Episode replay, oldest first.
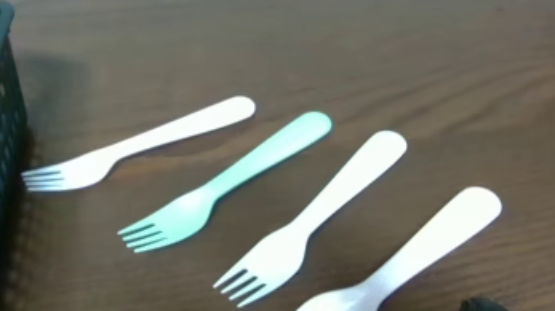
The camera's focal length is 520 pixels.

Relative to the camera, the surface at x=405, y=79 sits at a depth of 39.5 cm.
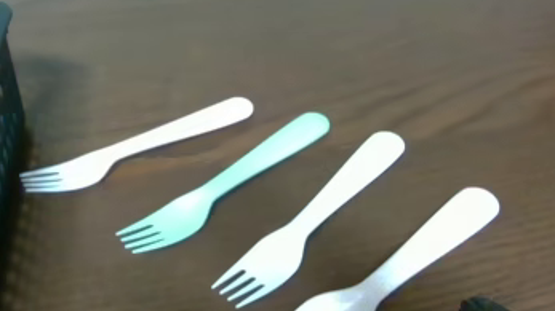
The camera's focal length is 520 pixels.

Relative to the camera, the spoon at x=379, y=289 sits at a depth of 26.4 cm.
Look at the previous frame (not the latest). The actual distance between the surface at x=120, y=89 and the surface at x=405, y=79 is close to 21.1 cm.
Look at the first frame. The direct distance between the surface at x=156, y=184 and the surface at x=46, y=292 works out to 8.9 cm.
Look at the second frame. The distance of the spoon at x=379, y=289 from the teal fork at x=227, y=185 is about 10.4 cm.
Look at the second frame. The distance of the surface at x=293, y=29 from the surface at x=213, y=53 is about 7.5 cm.
